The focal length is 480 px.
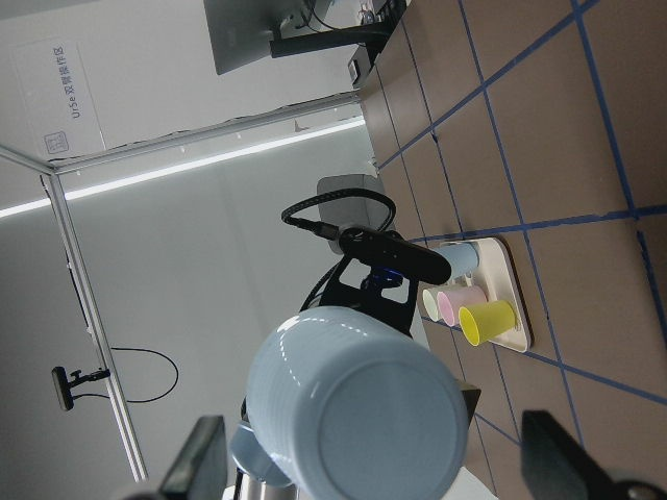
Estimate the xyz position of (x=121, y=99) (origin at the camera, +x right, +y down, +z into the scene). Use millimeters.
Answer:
(-1115, -785, 2521)

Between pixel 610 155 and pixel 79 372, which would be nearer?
pixel 610 155

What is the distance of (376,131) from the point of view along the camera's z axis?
4.602 feet

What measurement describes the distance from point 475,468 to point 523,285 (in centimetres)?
78.9

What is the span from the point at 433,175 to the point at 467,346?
0.43 m

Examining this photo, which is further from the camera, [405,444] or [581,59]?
[581,59]

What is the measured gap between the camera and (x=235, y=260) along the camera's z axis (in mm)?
2595

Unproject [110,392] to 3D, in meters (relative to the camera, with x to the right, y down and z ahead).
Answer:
(-0.634, 0.401, 1.365)

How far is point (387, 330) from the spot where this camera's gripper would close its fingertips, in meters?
0.03

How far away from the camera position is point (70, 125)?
2.49m

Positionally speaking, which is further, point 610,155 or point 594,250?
point 594,250

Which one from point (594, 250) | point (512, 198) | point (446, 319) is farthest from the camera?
point (446, 319)

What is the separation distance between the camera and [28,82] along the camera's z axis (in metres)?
2.45

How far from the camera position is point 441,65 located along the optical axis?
2.991 feet

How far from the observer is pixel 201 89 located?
256.9cm

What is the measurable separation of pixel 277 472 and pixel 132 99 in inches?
99.35

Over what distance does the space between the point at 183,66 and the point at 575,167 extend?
2.38 metres

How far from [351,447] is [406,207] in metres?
1.21

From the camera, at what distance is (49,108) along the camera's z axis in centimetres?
247.3

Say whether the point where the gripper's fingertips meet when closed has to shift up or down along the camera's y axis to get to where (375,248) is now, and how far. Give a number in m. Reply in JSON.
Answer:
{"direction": "up", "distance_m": 0.059}

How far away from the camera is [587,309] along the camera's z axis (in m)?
0.69

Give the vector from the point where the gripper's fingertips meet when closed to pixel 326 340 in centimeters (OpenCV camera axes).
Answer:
(-1.5, -2.5, 1.4)

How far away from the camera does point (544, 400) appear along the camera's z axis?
0.89 metres

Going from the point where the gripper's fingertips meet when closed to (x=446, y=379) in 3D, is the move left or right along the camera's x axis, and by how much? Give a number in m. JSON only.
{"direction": "right", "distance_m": 0.024}

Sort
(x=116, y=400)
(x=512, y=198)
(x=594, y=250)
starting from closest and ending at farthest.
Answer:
1. (x=594, y=250)
2. (x=512, y=198)
3. (x=116, y=400)

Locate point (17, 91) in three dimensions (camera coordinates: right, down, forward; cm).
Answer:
(-161.9, -80.9, 244.8)

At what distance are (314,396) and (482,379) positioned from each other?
1.10 metres
